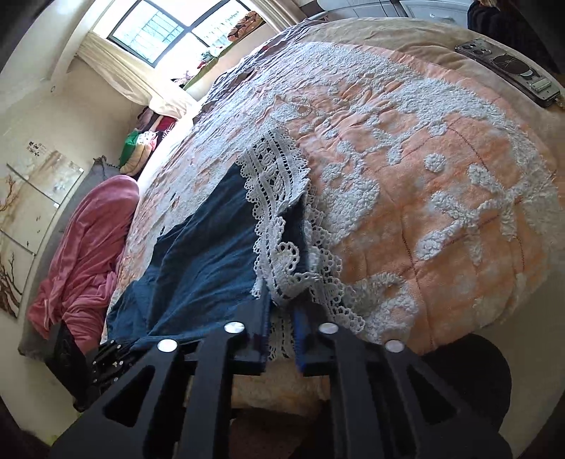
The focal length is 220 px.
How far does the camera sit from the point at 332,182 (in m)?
0.167

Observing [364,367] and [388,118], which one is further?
[388,118]

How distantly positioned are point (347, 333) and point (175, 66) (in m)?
3.553

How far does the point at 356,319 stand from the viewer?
11.1cm

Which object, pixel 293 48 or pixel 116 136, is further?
pixel 116 136

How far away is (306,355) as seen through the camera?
6.8 cm

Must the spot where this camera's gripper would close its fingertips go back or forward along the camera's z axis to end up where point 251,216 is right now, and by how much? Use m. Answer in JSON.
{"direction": "forward", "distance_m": 0.069}

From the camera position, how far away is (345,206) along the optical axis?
145mm

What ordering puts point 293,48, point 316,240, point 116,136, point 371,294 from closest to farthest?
point 371,294
point 316,240
point 293,48
point 116,136

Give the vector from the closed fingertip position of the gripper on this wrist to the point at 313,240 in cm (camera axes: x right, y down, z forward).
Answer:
(1.9, -3.1, 0.5)

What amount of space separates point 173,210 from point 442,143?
482mm

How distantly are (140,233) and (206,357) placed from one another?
2.532ft

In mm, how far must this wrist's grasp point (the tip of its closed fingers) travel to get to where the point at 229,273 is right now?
68

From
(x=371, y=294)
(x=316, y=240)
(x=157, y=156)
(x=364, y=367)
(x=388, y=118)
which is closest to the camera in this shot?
(x=364, y=367)

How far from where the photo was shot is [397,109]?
158mm

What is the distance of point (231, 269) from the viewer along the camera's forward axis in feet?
0.593

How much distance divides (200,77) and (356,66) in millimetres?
2906

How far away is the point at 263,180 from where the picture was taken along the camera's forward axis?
198 millimetres

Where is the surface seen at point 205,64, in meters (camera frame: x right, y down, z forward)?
(-1.009, -2.247, 2.118)

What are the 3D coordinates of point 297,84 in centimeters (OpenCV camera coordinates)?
(3.0, -25.7, 31.5)

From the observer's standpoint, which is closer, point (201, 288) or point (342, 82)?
point (201, 288)

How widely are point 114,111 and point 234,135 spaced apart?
303.2 centimetres

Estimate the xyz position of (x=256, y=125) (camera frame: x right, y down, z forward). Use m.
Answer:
(-0.043, -0.188, 0.348)

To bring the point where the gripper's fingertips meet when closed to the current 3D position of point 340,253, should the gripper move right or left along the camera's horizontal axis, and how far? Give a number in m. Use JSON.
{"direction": "right", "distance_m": 0.036}

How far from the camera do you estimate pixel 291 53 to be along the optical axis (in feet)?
1.621

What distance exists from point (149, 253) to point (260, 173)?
1.326ft

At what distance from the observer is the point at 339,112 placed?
21.6cm
